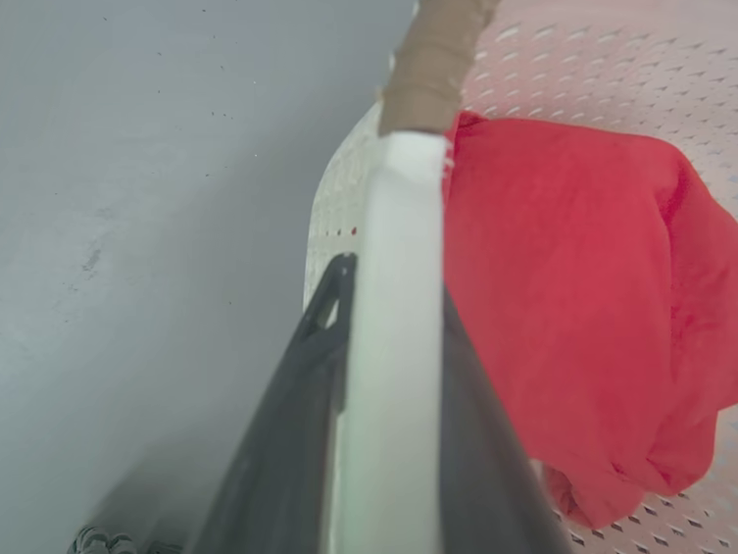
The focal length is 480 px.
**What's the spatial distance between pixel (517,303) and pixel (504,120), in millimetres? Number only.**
84

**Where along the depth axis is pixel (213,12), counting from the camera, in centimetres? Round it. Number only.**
25

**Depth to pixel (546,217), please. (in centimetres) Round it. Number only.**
20

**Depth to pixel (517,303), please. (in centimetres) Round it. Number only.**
20

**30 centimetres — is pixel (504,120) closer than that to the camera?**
Yes.

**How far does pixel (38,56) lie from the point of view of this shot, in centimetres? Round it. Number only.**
24

